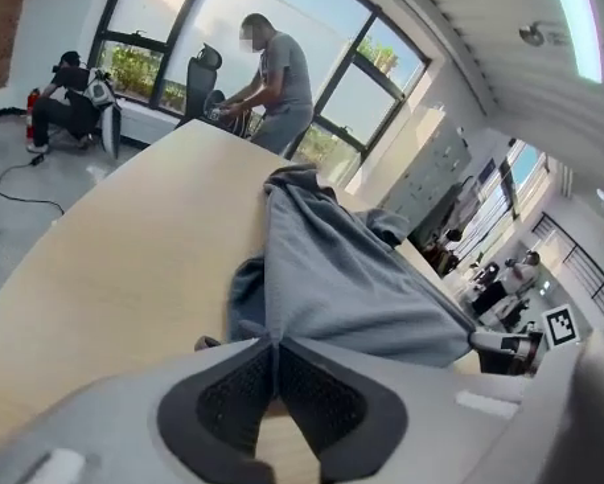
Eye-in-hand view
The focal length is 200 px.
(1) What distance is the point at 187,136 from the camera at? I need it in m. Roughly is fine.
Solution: Looks like 0.39 metres.
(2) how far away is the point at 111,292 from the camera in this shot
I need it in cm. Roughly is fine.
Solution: Its depth is about 10 centimetres.
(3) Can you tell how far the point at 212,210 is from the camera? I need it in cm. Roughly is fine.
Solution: Looks like 24 centimetres.
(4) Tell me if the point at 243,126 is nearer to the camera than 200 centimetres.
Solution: yes
